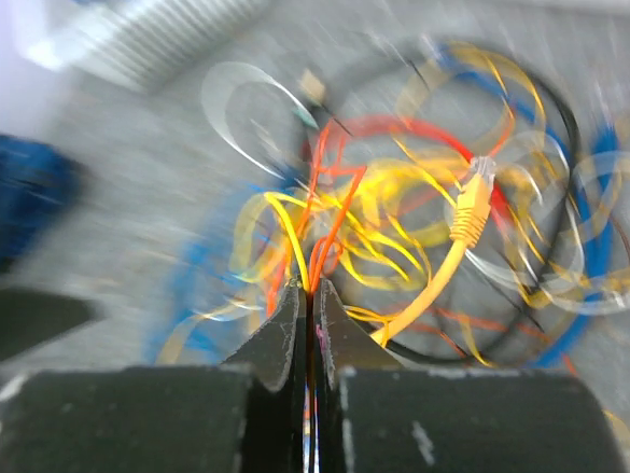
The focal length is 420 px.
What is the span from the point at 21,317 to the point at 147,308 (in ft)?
0.485

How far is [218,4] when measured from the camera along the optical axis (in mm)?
429

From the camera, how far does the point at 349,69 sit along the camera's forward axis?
39.3 cm

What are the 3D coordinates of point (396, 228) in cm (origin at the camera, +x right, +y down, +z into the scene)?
(6.2, -0.6, 31.8)

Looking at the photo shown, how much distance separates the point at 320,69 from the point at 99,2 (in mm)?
258

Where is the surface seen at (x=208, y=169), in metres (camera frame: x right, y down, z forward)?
(-0.107, -0.067, 0.423)

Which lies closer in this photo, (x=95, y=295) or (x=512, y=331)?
(x=512, y=331)

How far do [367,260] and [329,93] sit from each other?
0.553 ft

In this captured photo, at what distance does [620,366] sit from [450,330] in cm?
9.6

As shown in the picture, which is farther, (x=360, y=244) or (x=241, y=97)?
(x=241, y=97)

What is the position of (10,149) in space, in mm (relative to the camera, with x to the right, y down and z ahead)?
(-364, -104, 498)

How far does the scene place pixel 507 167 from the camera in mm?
301

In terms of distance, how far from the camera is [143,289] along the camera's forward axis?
0.405 m

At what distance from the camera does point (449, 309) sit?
0.287m

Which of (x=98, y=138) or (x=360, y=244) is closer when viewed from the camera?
(x=360, y=244)

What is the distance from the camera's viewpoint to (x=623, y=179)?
0.270m

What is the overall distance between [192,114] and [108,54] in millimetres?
97

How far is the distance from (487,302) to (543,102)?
154 millimetres

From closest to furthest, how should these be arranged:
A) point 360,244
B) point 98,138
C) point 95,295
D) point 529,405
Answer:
point 529,405, point 360,244, point 95,295, point 98,138

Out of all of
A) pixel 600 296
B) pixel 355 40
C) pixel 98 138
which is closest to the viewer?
pixel 600 296

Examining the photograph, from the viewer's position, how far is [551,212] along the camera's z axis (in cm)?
27.9

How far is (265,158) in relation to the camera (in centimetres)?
39.8

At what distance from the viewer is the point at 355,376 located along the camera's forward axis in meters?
0.035
